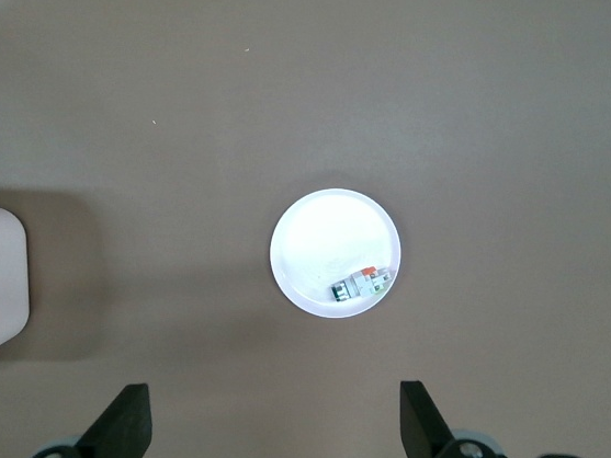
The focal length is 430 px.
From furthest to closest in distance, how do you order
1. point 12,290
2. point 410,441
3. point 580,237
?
1. point 580,237
2. point 12,290
3. point 410,441

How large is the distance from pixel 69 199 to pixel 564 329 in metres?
0.752

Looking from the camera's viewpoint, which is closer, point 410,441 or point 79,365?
point 410,441

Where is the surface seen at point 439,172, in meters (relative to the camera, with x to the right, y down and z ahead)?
(0.190, -0.080, 0.606)

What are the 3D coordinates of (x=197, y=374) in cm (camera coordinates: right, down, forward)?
(-16.2, 22.0, 63.5)

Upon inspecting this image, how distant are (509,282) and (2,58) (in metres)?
0.798

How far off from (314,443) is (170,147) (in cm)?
49.2

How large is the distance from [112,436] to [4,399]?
2.288ft

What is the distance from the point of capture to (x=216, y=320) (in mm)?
628

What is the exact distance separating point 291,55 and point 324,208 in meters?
0.220

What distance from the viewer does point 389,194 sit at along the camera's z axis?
60.9 centimetres

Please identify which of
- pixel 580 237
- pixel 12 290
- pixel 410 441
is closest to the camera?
pixel 410 441

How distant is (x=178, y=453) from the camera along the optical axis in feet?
2.119

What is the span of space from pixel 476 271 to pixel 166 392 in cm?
49.9

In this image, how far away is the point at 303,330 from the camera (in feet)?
2.058

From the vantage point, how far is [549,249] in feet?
2.007

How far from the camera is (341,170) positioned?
1.995 ft

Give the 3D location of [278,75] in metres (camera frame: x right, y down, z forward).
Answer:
(-0.038, -0.216, 0.599)

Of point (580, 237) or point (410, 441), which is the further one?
point (580, 237)

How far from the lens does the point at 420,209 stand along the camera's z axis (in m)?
0.610

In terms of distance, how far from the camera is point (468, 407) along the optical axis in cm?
63.3

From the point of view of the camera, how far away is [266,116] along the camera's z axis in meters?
0.604
